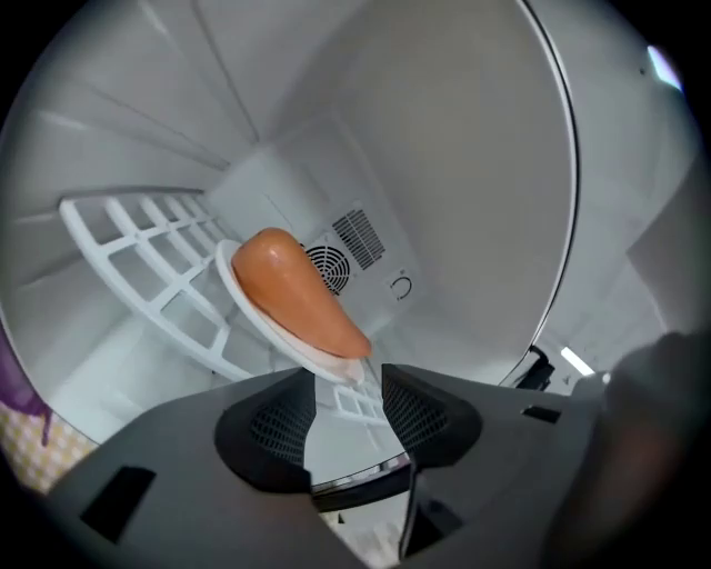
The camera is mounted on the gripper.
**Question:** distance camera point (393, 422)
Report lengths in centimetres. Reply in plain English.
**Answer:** From the lens, point (393, 422) is about 8.3cm away.

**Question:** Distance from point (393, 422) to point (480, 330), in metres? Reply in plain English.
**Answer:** Measured point to point, point (480, 330) and point (393, 422) are 0.185m apart.

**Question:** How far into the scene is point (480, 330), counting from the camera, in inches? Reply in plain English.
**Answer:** Relative to the camera, point (480, 330) sits at a depth of 7.6in.

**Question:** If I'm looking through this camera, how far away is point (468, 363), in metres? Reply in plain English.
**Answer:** From the lens, point (468, 363) is about 0.184m away.

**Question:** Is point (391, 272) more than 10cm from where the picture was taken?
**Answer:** Yes.

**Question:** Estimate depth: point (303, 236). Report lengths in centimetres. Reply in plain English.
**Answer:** Point (303, 236) is at a depth of 17.4cm.

